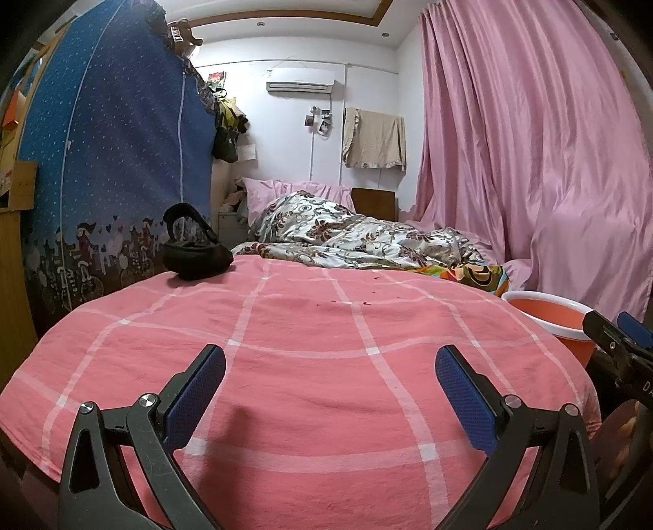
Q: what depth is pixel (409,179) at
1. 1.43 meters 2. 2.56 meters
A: 2
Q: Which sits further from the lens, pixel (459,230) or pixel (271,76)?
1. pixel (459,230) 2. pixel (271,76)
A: 2
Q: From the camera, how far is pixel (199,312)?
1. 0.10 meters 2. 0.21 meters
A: 2
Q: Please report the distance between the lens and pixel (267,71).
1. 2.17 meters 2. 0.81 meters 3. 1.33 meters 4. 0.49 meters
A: 1
